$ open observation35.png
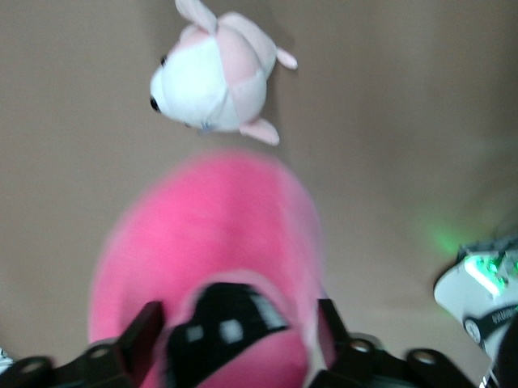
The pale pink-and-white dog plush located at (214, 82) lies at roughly 27.6 centimetres from the camera.
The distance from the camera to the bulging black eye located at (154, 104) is 30.3 centimetres.
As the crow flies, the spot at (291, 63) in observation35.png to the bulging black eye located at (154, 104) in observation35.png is 19.2 centimetres.
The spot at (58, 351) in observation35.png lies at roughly 65.0 centimetres from the camera.
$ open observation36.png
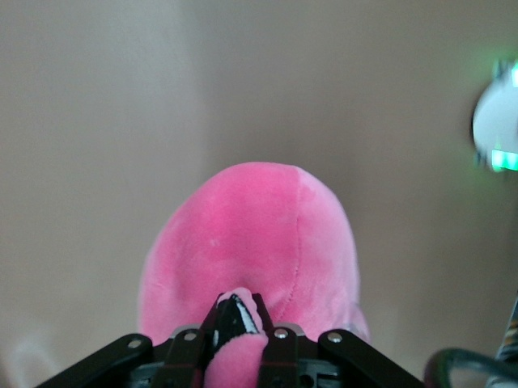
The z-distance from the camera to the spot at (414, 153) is 60.0 centimetres.
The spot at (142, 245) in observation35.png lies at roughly 17.0 centimetres from the camera.
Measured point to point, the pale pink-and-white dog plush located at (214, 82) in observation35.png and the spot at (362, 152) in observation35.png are 30.8 centimetres apart.
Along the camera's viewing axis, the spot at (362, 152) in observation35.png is 50.5 centimetres out.
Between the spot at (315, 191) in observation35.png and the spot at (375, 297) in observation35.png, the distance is 31.7 centimetres.
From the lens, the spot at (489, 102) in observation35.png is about 48.7 centimetres away.
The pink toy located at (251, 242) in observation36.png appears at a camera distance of 17.2 centimetres.
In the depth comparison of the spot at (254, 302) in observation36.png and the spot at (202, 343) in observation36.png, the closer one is the spot at (202, 343) in observation36.png.
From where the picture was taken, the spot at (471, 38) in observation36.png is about 54.3 centimetres away.
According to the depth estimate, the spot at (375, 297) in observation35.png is 68.3 centimetres from the camera.
